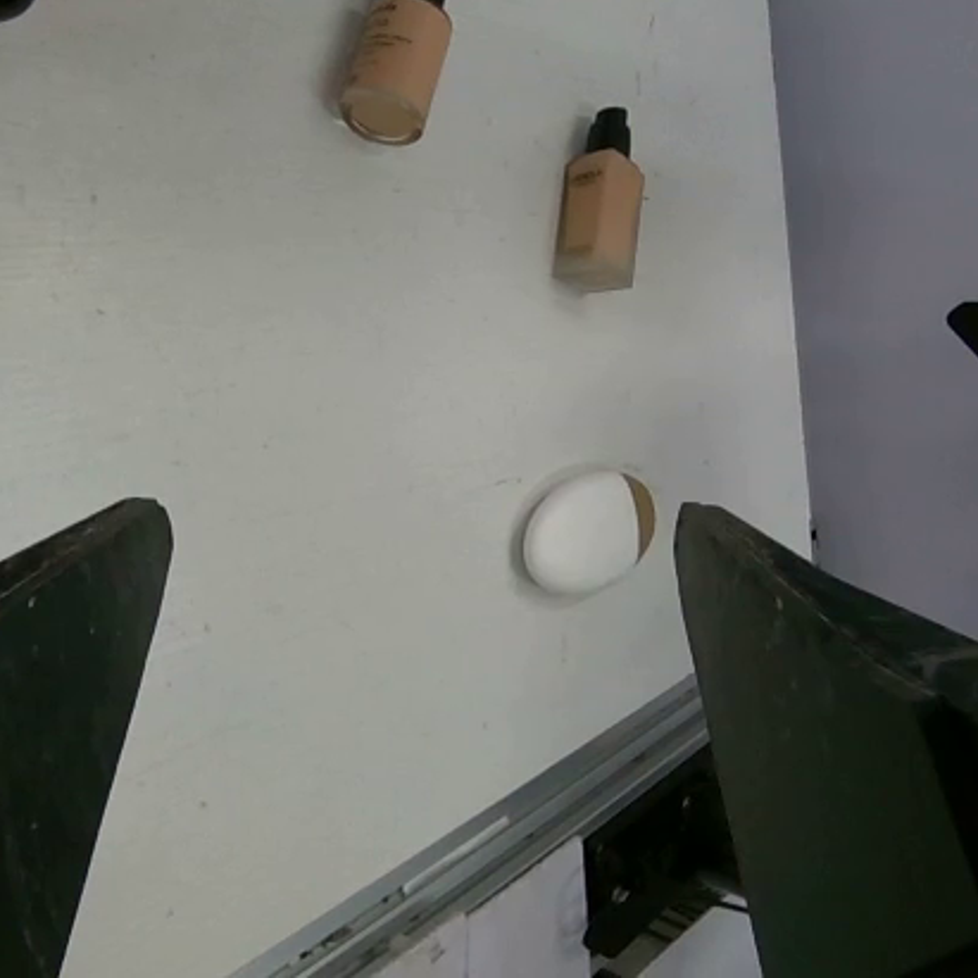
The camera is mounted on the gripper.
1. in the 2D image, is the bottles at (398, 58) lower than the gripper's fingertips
No.
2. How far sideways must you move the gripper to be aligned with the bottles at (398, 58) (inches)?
0.7 inches to the left.
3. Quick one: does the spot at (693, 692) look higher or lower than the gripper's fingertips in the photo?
In the photo, the spot at (693, 692) appears lower than the gripper's fingertips.
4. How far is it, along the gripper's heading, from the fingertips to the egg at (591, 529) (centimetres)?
Something like 18.6 centimetres.
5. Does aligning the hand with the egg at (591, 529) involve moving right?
Yes.
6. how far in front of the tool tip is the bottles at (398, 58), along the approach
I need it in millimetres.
268 millimetres ahead.
